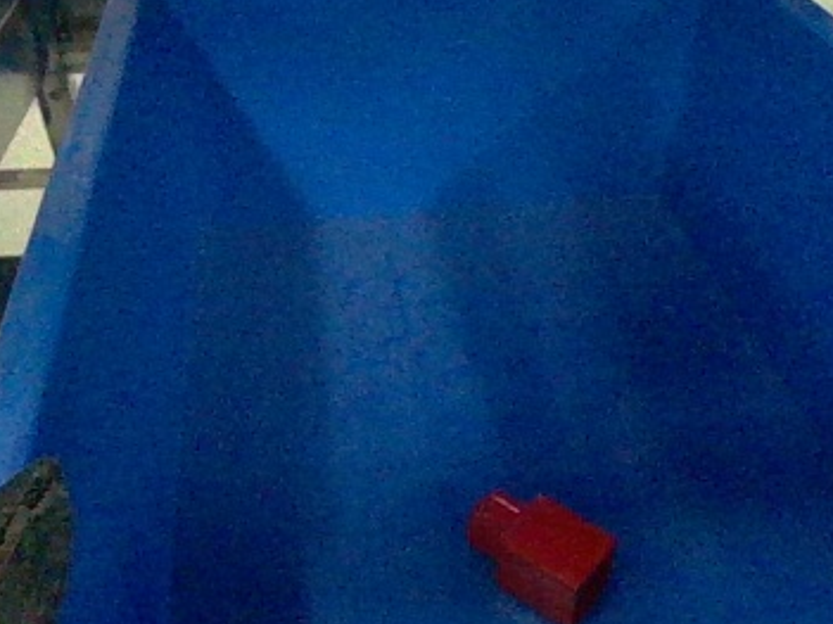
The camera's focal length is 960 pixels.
Should the hand be moved left or right to match up with the red block at (547,551)?
Answer:
right
Along the approach axis only, how far from the fingertips to the red block at (547,551) in inches?
Answer:
roughly 7.7 in
